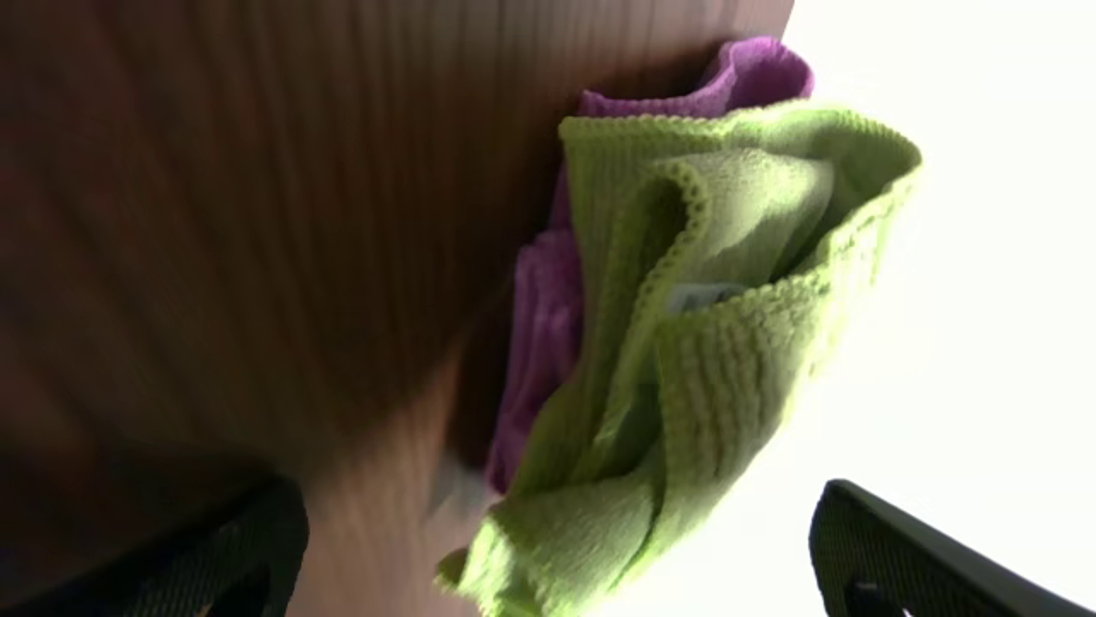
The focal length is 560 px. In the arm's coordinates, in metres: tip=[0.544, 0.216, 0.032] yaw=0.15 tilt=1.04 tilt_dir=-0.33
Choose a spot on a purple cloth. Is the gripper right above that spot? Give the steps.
Purple cloth: at (550, 297)
Going straight down, the gripper lands at: (547, 506)
Gap right in the picture ≈ 0.040 m
Gap up in the picture ≈ 0.002 m
Picture right, in the arm's axes = (cos(yaw), sin(yaw)) = (cos(0.15), sin(0.15)) = (0.989, 0.149)
Picture up, in the arm's axes = (-sin(yaw), cos(yaw)) = (-0.149, 0.989)
Move = gap right × picture right + gap up × picture up = 0.040 × (0.989, 0.149) + 0.002 × (-0.149, 0.989) = (0.039, 0.008) m
Goal = tip + move = (0.544, 0.216) + (0.039, 0.008) = (0.583, 0.224) m
Length of the move = √(0.039² + 0.008²) = 0.040 m
Lined up (within 0.02 m)? 0.040 ≥ 0.02, so no
